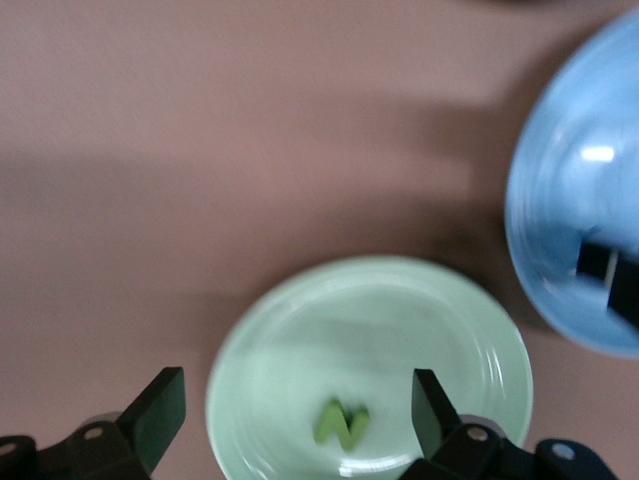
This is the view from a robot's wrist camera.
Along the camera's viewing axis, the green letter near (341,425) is 24.9 cm out.
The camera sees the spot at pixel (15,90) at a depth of 20.2 cm.
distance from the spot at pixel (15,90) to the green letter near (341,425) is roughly 26.8 cm
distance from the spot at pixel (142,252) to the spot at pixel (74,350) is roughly 7.9 cm
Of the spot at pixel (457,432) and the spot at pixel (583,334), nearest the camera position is the spot at pixel (457,432).
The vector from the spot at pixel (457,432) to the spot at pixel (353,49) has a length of 18.8 cm.
